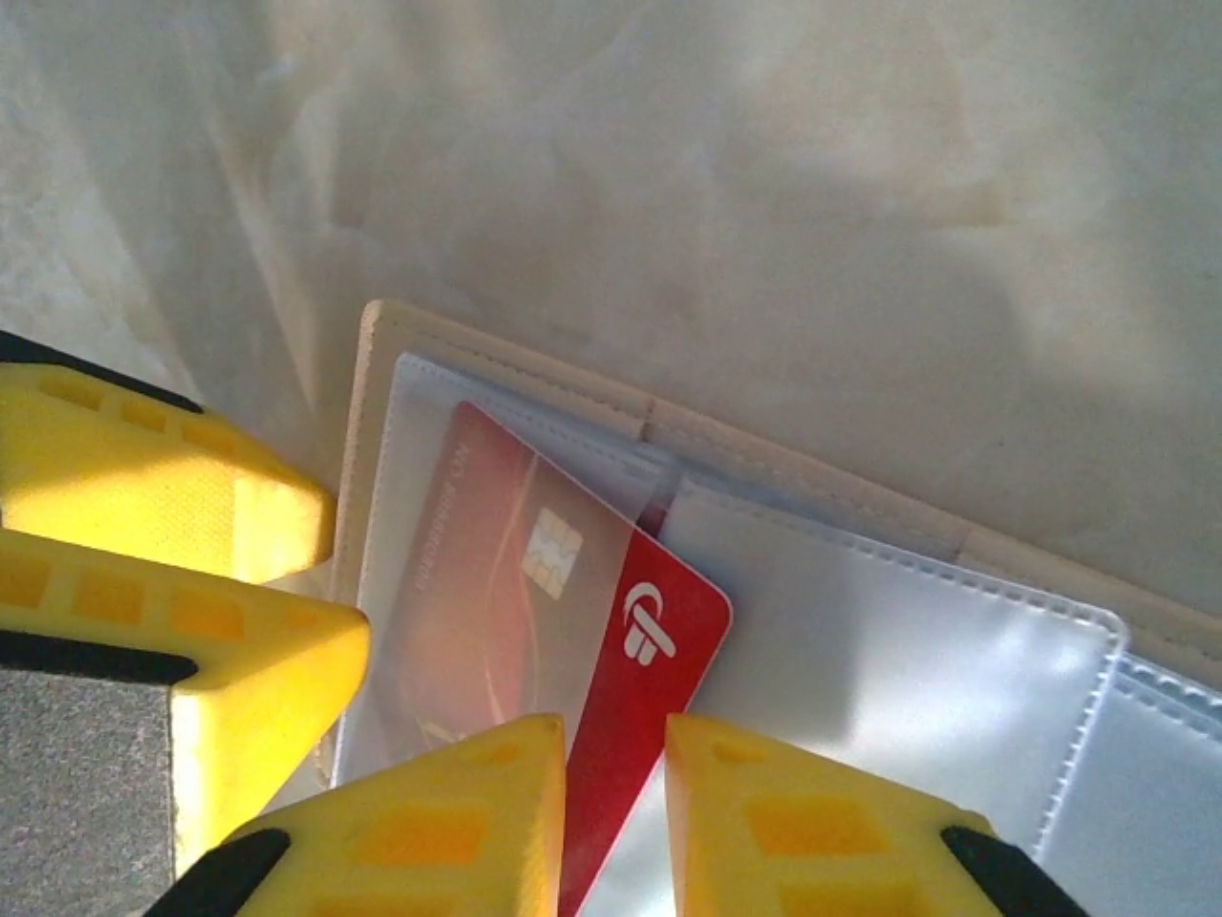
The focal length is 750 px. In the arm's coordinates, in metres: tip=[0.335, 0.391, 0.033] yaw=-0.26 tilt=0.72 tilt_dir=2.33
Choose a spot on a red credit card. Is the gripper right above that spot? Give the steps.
Red credit card: pixel (573, 575)
Where the gripper would land: (646, 731)
Offset right in the image: about -0.016 m
Offset up in the image: about 0.017 m
Image right, in the arm's axes = (cos(yaw), sin(yaw)) = (cos(-0.26), sin(-0.26)) = (0.966, -0.257)
Image up, in the arm's axes = (-sin(yaw), cos(yaw)) = (0.257, 0.966)
Move = offset right * image right + offset up * image up = -0.016 * (0.966, -0.257) + 0.017 * (0.257, 0.966) = (-0.011, 0.021) m
Target = tip + move = (0.335, 0.391) + (-0.011, 0.021) = (0.324, 0.412) m
Length of the move = sqrt((-0.011)^2 + 0.021^2) = 0.024 m
Lined up (within 0.02 m)? 0.024 >= 0.02, so no
